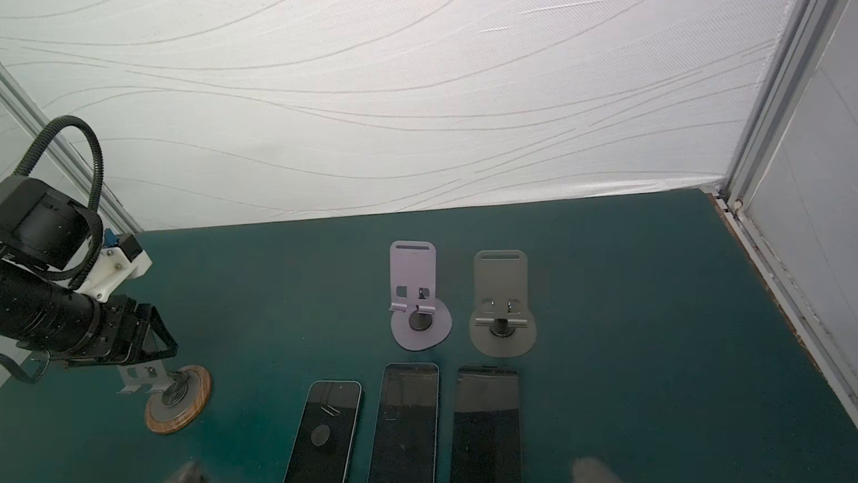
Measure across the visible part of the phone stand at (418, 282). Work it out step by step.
True size ~ 13.7 cm
Opposite edges: (416, 241), (423, 349)
Apparent size = sqrt((423 - 416)**2 + (349 - 241)**2) = 108 px
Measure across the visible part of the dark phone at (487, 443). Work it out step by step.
True size ~ 6.9 cm
Opposite edges: (453, 443), (520, 443)
Apparent size = 520 - 453 = 67 px
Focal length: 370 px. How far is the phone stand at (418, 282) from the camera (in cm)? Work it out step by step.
Distance from the camera = focal length * true size / apparent size = 370 * 13.7 / 108 = 46.9 cm
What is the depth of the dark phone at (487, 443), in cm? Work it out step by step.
Distance from the camera = focal length * true size / apparent size = 370 * 6.9 / 67 = 38.1 cm
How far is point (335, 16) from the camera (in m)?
0.513
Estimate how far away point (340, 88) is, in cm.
57.9
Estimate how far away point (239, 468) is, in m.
0.436
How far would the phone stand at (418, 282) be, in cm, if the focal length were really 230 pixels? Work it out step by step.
Distance from the camera = focal length * true size / apparent size = 230 * 13.7 / 108 = 29.2 cm
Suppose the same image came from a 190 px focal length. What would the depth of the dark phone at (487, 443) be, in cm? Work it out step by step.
Distance from the camera = focal length * true size / apparent size = 190 * 6.9 / 67 = 19.6 cm
